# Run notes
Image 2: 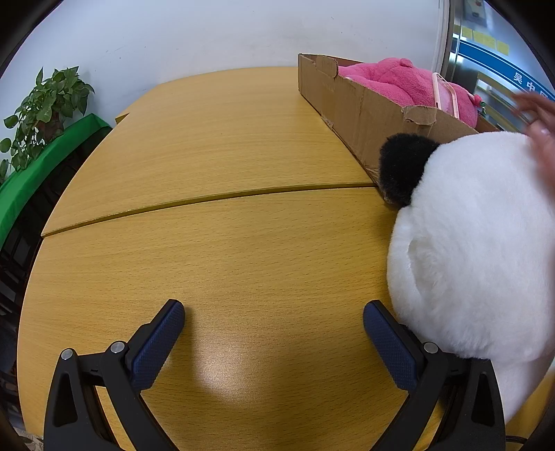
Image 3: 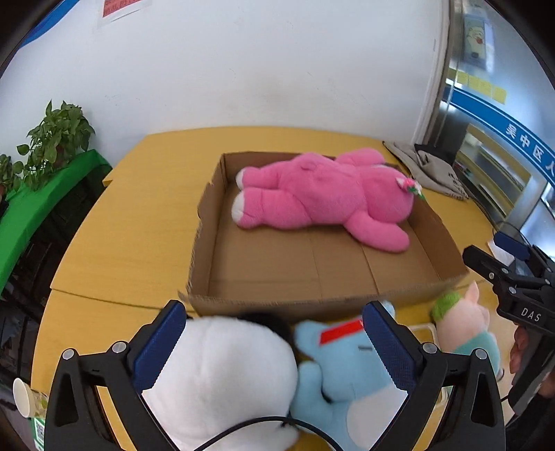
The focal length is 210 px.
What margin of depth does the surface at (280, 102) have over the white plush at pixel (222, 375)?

Around 60.0 cm, I think.

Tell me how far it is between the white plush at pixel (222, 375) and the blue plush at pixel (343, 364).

11.6 cm or so.

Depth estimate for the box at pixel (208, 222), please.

I'd estimate 32.5 cm.

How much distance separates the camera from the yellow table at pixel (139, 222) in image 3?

Around 39.0 cm.

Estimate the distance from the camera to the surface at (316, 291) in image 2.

The depth is 13.2 cm.

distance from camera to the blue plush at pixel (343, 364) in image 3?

Roughly 17.5 cm from the viewpoint.

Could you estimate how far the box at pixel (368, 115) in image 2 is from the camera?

The camera is 16.3 cm from the box at pixel (368, 115) in image 2.

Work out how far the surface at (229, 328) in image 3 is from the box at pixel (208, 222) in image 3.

Looks like 19.5 cm.

